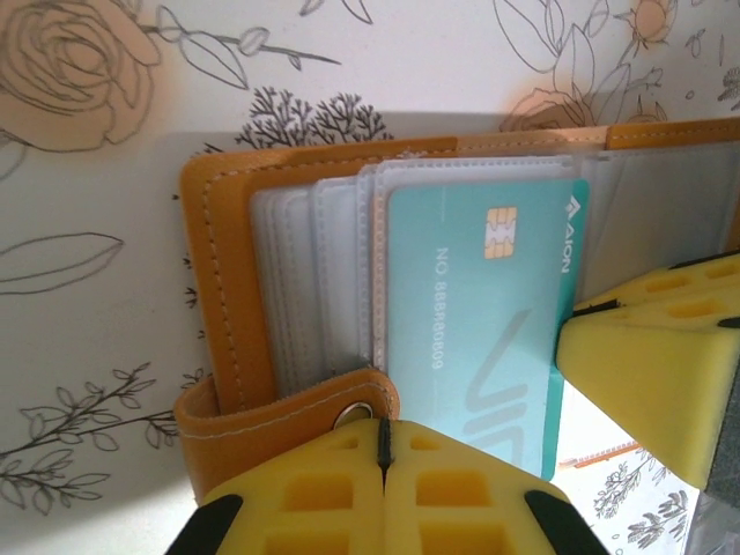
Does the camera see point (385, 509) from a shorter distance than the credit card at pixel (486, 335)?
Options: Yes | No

Yes

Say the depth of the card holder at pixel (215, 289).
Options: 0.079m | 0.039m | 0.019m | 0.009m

0.079m

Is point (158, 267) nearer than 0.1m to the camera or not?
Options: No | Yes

Yes

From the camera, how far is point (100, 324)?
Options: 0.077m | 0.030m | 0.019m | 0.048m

0.077m

